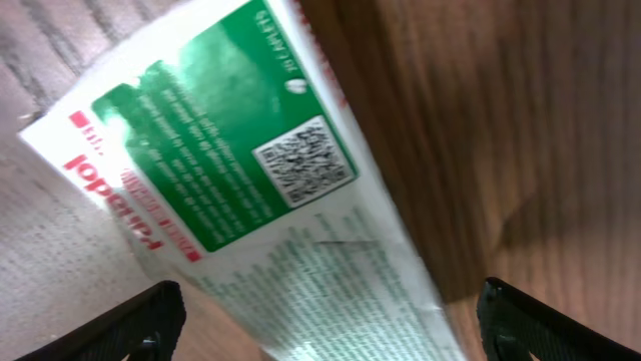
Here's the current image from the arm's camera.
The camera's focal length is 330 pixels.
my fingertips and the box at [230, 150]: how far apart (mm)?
55
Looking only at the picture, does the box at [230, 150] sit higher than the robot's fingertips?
yes
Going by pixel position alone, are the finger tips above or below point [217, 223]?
below
